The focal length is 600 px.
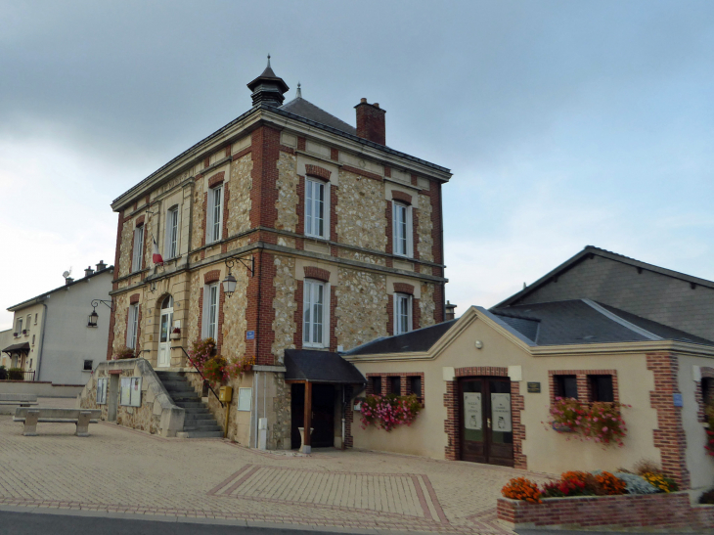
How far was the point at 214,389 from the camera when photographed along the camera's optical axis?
54.4ft

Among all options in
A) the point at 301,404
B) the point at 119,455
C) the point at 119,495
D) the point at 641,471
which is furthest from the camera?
the point at 301,404

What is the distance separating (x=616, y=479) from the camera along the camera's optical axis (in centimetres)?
929

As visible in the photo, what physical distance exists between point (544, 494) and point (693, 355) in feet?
15.3

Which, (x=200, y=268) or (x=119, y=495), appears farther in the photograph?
(x=200, y=268)

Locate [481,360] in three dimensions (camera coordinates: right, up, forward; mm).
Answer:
(2826, -2106, 13555)

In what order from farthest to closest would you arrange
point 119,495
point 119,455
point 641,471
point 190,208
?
point 190,208, point 119,455, point 641,471, point 119,495

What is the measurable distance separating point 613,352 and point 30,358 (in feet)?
109

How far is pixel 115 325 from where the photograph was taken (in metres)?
23.2

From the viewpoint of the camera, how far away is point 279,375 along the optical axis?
51.2 feet

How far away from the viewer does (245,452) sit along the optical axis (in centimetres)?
1402

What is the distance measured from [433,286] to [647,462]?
1057 centimetres

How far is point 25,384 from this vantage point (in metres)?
28.7

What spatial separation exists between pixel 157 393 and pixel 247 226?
17.1ft

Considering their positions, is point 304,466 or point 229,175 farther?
point 229,175

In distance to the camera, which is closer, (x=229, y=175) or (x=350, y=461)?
(x=350, y=461)

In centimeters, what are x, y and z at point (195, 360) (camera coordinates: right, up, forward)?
(-465, -267, 1717)

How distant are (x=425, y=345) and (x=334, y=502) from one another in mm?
7045

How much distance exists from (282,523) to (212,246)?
1144 centimetres

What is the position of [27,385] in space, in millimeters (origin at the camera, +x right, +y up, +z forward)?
(-15873, -5708, 28844)

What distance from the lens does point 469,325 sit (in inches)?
547

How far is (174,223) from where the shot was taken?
67.6 feet

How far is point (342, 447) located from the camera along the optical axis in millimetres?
16422
